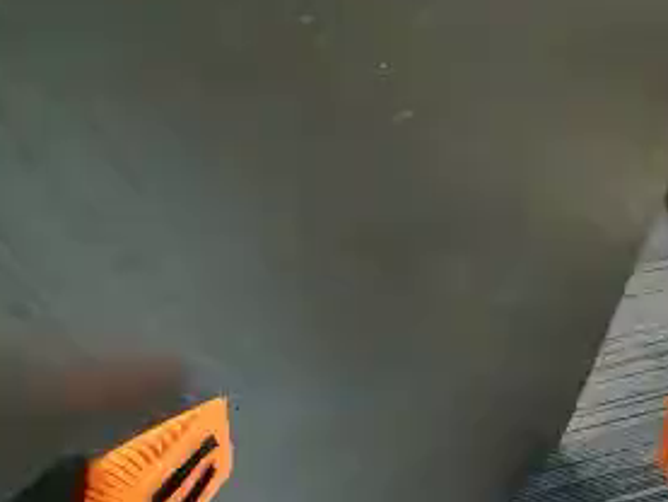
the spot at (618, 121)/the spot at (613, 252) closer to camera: spot at (618, 121)
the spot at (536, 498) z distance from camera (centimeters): 90.1
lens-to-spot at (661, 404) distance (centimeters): 96.9
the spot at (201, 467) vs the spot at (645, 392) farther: spot at (645, 392)
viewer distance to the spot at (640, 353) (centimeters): 104.4
